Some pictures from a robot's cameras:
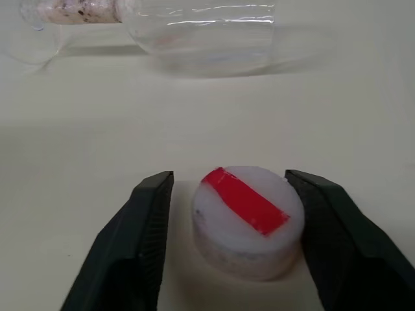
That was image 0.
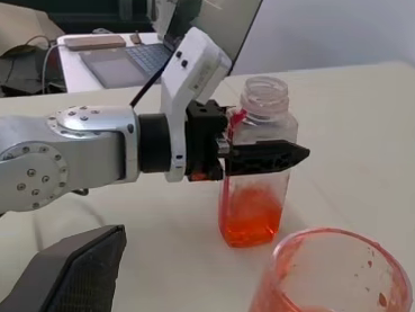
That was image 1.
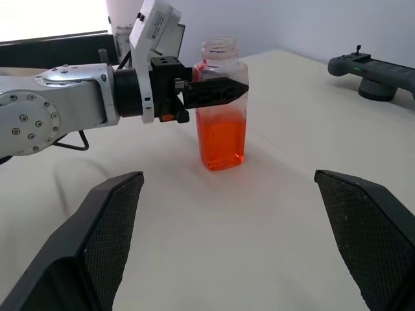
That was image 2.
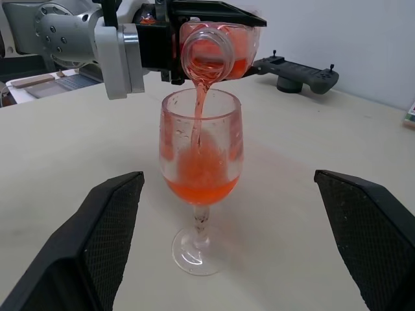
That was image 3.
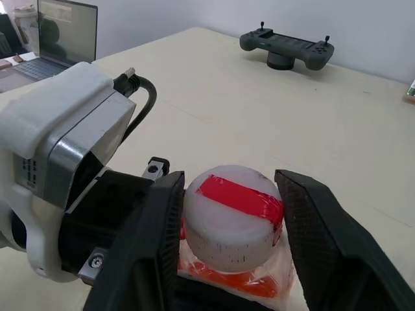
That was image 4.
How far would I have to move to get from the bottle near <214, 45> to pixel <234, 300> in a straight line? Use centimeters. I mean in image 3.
22.2 centimetres
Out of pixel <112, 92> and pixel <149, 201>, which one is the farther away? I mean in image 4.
Pixel <112, 92>
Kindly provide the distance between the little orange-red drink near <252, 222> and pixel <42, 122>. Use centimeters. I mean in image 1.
19.8 centimetres
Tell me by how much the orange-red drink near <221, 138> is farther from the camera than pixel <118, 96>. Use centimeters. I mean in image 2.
7.2 centimetres
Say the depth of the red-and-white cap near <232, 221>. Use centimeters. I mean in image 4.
8.5 centimetres
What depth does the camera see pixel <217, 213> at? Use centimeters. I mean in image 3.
32.4 centimetres
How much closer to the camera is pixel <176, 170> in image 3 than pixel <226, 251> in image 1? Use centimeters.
22.5 centimetres
